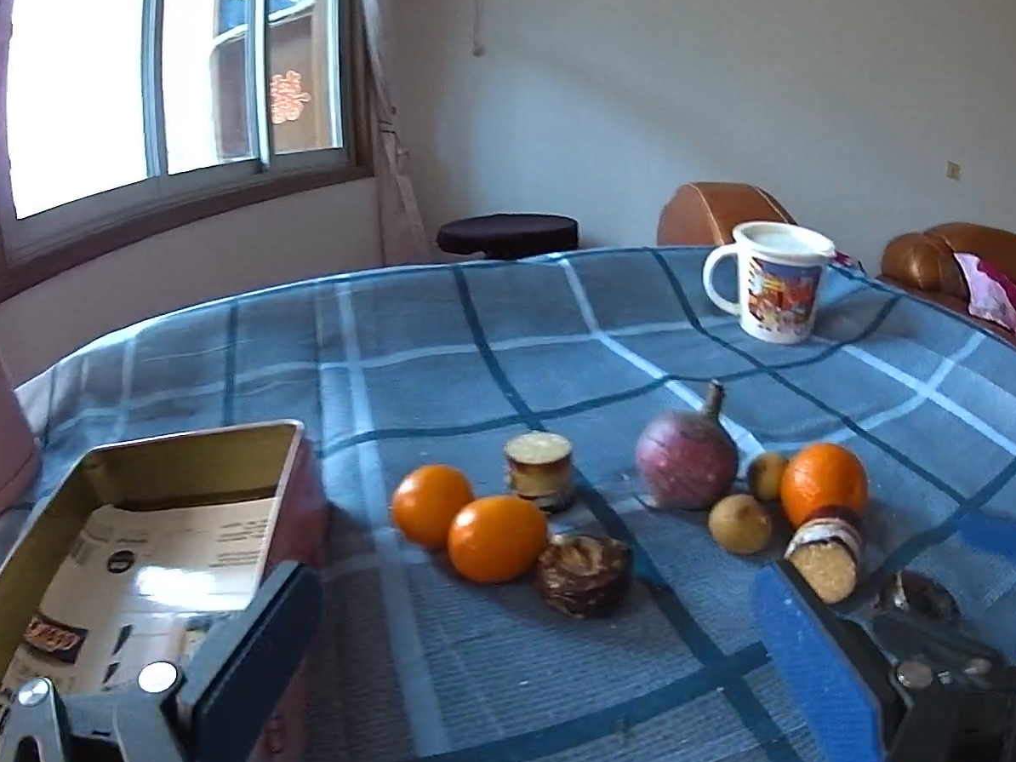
Q: If a ripple spread out evenly in all directions from the camera, which object would it pass first, the printed white mug or the red beet-like root?
A: the red beet-like root
Q: Would a stick that only spans the distance from the camera to the red beet-like root be long enough to touch the printed white mug from the camera?
A: no
Q: Would panning the wrist camera slightly left bring the red beet-like root nearer the image centre?
A: no
Q: If the photo were rotated 180 degrees, which side would the printed white mug end up on, right or left?
A: left
